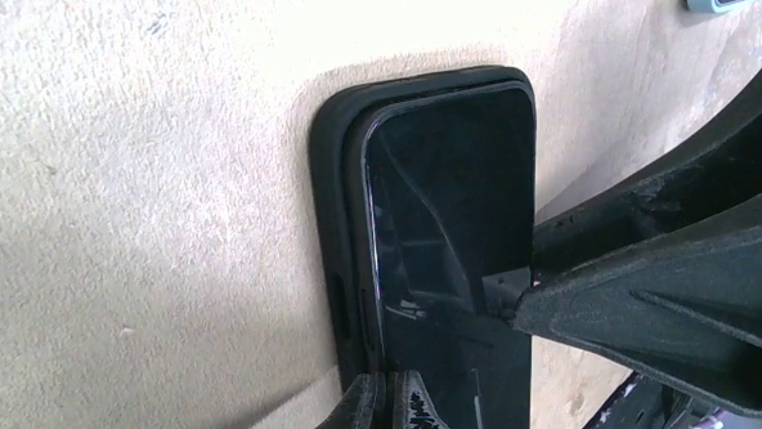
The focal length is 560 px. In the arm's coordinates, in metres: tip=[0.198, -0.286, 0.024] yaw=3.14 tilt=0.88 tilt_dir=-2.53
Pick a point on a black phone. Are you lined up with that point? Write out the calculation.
Black phone: pixel (421, 142)
Going straight down, the gripper lands at: (347, 359)
Offset right in the picture ≈ 0.012 m
Offset up in the picture ≈ 0.062 m
Picture right, in the arm's axes = (cos(yaw), sin(yaw)) = (cos(3.14), sin(3.14)) = (-1.000, 0.002)
Picture up, in the arm's axes = (-sin(yaw), cos(yaw)) = (-0.002, -1.000)
Move = offset right × picture right + offset up × picture up = 0.012 × (-1.000, 0.002) + 0.062 × (-0.002, -1.000) = (-0.012, -0.062) m
Target = tip + move = (0.198, -0.286) + (-0.012, -0.062) = (0.186, -0.348) m
Length of the move = √((-0.012)² + (-0.062)²) = 0.063 m
Lined up (within 0.02 m)? 0.063 ≥ 0.02, so no
